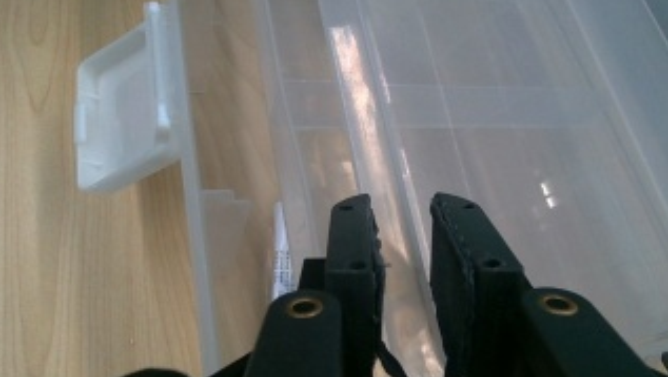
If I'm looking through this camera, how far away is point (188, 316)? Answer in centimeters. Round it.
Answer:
Approximately 23cm.
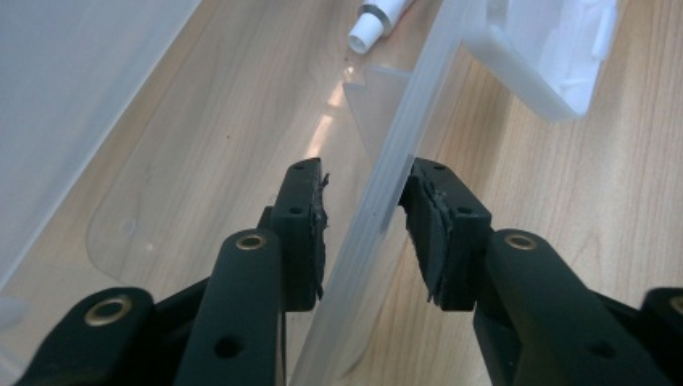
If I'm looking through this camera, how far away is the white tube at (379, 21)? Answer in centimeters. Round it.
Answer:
Approximately 19cm.
